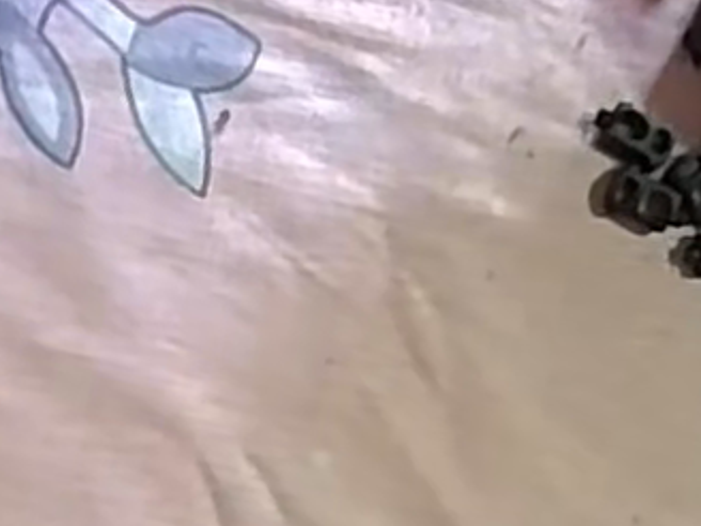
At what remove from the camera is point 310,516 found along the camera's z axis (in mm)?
277

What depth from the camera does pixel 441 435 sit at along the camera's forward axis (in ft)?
0.919

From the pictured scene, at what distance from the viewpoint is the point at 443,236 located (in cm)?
28.4

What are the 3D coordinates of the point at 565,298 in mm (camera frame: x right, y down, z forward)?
(43, 7, 285)

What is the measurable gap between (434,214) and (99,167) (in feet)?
0.215

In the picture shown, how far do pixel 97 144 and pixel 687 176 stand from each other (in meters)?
0.115

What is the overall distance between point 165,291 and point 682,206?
103 mm

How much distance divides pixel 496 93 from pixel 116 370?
0.092 m

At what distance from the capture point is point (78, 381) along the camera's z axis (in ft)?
0.909

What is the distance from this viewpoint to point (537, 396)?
0.283m

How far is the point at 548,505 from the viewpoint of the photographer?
28.1 centimetres

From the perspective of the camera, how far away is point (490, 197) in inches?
11.23

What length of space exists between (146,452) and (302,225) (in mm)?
53

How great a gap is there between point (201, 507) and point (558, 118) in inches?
4.10

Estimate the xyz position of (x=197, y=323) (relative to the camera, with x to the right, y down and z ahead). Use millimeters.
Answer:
(-29, 12, 279)

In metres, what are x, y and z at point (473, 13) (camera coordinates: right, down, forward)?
(0.025, -0.049, 0.288)

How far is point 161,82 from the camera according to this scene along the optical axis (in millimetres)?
284

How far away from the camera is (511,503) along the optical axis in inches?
11.06
